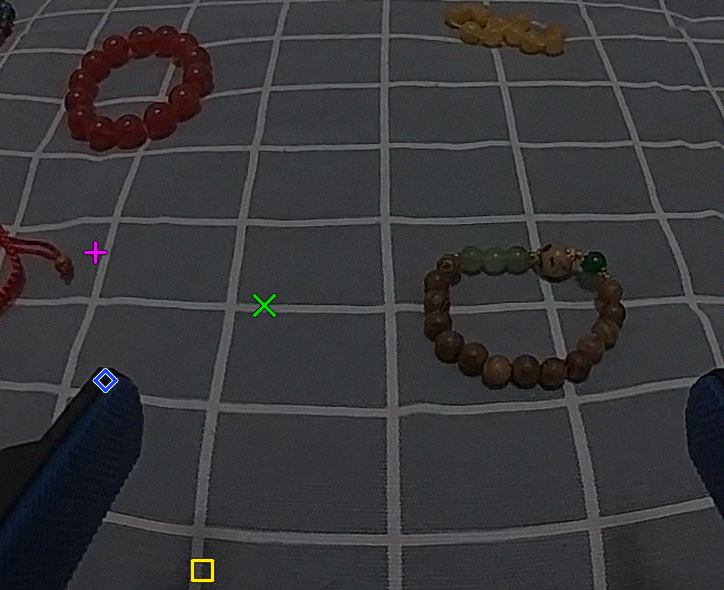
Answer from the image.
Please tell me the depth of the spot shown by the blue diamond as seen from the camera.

About 107mm.

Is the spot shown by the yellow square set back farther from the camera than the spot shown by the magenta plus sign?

No.

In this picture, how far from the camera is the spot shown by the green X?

Roughly 213mm from the viewpoint.

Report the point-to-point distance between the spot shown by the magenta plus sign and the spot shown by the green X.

roughly 71mm

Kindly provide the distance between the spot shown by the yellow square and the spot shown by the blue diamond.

Estimated: 78mm.

